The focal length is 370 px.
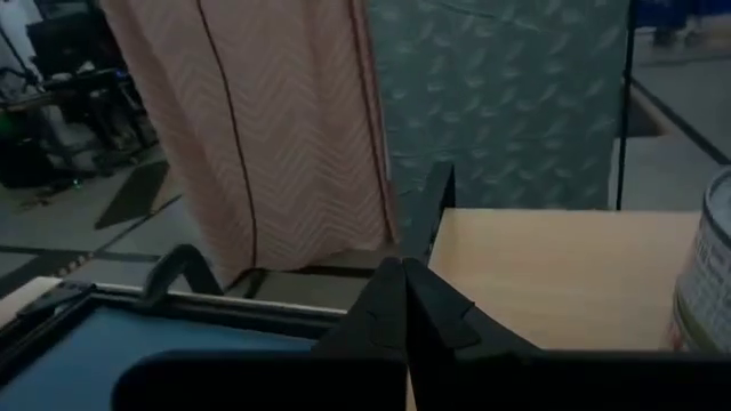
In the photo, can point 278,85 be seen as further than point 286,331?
Yes

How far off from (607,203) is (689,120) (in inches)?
62.44

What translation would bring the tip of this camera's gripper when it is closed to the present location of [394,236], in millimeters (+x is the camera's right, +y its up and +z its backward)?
(116, -129, -1718)

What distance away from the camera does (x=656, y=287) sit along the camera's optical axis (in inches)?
5.92

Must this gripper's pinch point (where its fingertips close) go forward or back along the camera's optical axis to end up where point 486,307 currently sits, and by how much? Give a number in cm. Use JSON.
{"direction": "forward", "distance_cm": 4.8}

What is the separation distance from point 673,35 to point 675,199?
3.537 metres

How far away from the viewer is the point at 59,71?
353.5cm

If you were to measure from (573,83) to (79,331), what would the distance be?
5.110ft

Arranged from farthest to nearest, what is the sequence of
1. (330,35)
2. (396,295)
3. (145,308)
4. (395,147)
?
(395,147), (330,35), (145,308), (396,295)

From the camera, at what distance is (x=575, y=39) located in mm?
1290

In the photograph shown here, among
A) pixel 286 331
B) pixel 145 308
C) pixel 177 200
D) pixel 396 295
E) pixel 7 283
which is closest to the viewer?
pixel 396 295

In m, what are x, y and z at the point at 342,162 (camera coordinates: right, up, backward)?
(-0.117, 0.193, -1.616)

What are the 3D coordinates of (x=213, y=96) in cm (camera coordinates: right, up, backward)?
(-58.7, 41.6, -138.6)

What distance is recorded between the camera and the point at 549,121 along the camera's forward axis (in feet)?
4.728

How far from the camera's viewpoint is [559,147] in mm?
1482

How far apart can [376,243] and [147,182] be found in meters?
2.540

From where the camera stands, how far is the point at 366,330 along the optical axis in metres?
0.063

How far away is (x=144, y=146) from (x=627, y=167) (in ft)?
14.562

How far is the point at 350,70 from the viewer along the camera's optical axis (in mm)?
1459

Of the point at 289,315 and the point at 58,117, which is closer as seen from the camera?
the point at 289,315

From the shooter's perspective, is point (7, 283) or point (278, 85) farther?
point (7, 283)

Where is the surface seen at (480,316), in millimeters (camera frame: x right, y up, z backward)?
(21, -20, -68)

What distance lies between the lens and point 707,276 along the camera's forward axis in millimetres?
91

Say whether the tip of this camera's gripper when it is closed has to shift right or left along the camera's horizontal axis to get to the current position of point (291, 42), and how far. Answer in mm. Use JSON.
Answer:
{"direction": "left", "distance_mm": 296}

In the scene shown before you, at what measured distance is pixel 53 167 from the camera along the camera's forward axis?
3.677m

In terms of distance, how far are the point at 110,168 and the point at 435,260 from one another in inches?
180.13

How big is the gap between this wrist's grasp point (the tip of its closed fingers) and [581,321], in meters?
0.082
